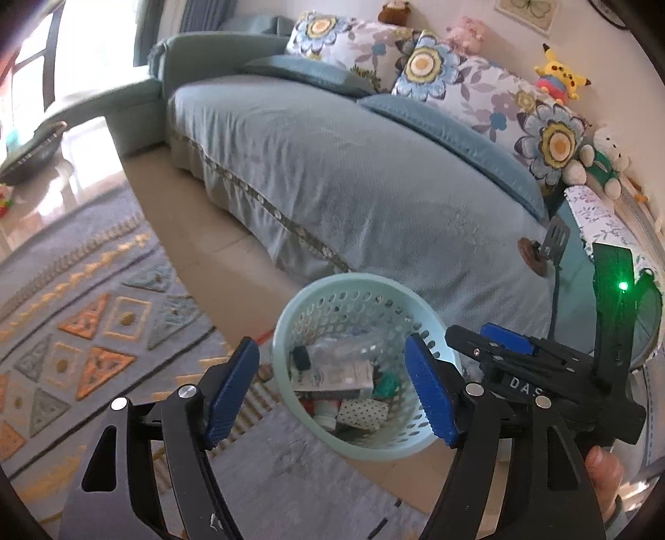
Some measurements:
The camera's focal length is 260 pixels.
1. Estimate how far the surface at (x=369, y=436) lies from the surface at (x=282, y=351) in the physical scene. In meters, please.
About 0.239 m.
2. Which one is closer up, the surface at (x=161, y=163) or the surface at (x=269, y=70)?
The surface at (x=269, y=70).
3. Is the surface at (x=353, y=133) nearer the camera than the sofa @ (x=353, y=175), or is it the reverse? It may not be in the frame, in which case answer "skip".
The sofa @ (x=353, y=175).
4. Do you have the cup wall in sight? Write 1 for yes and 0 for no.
0
